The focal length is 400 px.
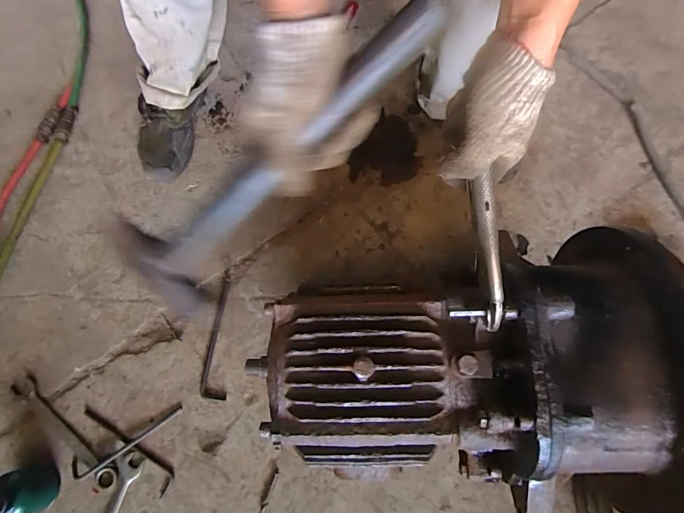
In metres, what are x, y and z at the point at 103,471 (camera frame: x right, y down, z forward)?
(-0.347, 0.313, 0.585)

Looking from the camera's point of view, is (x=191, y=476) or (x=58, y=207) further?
(x=58, y=207)

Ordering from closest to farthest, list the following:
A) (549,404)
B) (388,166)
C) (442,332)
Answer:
(549,404), (442,332), (388,166)

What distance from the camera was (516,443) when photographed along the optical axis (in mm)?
400

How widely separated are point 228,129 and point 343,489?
0.643 metres

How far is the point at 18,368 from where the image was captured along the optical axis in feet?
2.084

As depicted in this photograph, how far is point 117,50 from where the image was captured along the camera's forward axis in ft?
2.624

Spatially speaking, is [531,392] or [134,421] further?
[134,421]

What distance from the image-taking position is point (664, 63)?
81.4 cm

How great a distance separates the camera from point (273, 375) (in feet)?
1.430

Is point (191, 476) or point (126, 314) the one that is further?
point (126, 314)

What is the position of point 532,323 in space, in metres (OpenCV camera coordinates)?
(0.177, 0.062, 0.378)

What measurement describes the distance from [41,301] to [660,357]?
829 millimetres

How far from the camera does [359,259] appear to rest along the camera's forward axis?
0.680m

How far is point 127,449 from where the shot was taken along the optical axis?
0.595 metres

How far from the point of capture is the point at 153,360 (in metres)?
0.634

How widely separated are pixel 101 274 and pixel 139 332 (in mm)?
125

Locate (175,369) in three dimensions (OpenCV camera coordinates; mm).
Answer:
(-259, 175, 625)

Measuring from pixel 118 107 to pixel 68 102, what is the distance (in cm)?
9.5

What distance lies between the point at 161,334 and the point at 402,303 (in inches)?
16.69

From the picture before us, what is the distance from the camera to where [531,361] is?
0.369 m

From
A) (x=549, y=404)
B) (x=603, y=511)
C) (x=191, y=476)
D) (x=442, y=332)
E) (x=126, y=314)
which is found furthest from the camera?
(x=126, y=314)
